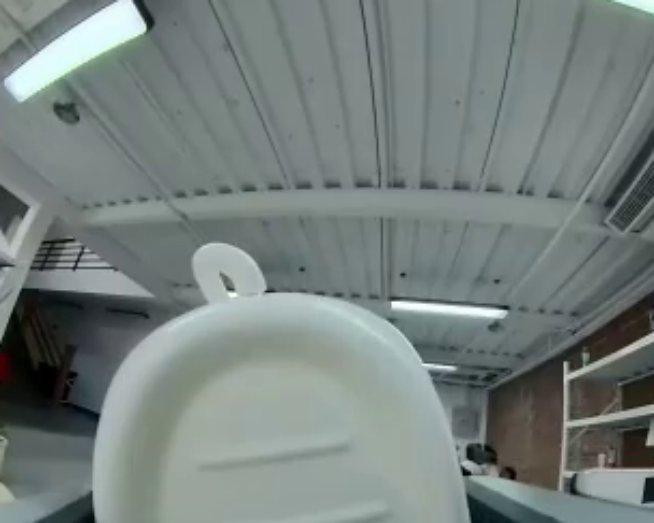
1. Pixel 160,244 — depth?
3.59 meters
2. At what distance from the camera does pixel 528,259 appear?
2.81 meters
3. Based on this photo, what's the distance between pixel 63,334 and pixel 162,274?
3.06 meters
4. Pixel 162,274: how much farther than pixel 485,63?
2.90 meters
